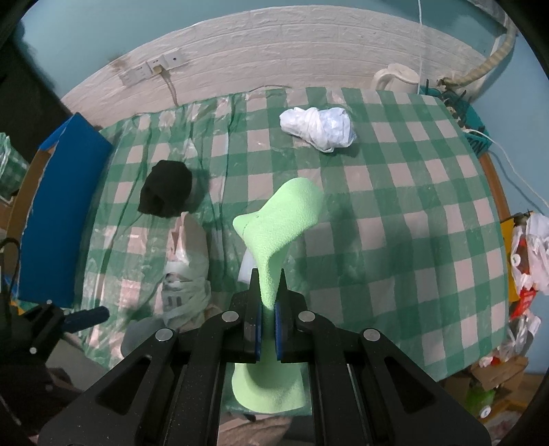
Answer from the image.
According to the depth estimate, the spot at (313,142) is 9.2 inches from the camera.
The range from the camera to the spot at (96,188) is 10.9 inches.
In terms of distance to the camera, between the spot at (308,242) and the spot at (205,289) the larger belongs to the spot at (308,242).
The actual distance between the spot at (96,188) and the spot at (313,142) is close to 13.8 inches.
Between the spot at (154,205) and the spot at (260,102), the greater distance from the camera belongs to the spot at (260,102).
